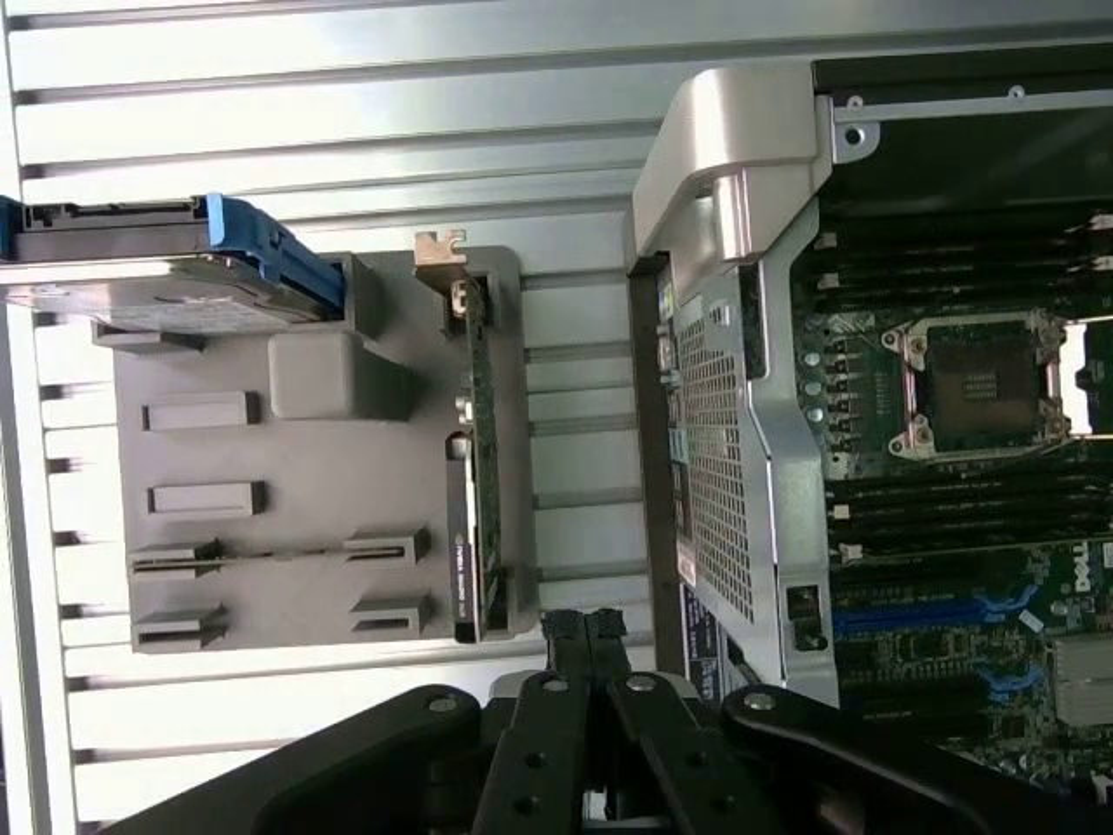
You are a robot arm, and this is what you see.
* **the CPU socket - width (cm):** 8
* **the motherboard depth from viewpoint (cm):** 35
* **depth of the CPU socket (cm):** 35
